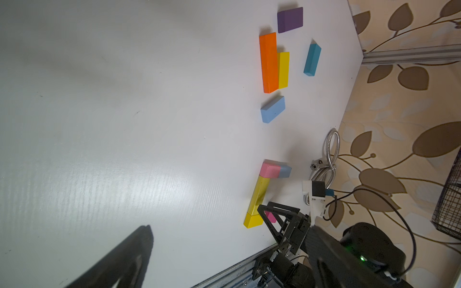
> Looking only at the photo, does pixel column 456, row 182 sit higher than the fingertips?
Yep.
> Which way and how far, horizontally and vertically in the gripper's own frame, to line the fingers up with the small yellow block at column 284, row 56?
3.9 in to the right / 3.5 in up.
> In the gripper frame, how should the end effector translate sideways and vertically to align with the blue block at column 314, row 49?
7.5 in to the right / 4.0 in up.
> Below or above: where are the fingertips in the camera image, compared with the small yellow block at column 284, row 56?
Below.
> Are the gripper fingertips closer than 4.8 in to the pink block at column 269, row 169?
Nope.
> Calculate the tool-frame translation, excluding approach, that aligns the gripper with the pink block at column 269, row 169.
3.6 in to the right / 5.0 in down.
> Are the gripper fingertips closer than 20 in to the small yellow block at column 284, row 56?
Yep.
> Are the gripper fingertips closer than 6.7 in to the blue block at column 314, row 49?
Nope.
